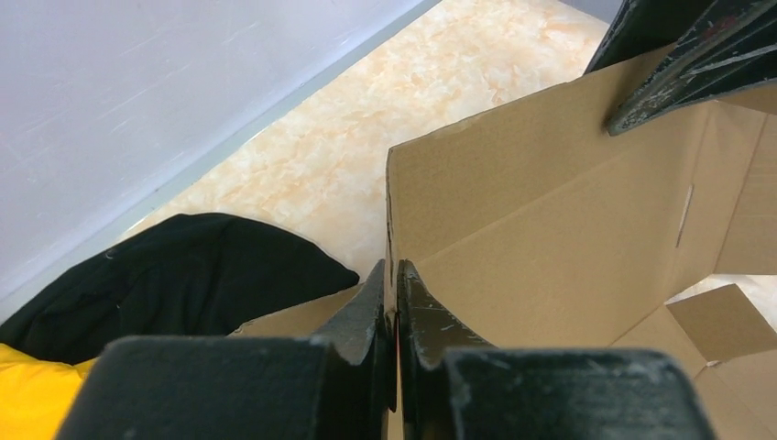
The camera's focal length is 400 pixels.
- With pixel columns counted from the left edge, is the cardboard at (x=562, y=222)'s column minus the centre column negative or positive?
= positive
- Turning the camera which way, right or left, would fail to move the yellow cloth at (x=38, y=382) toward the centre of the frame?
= right
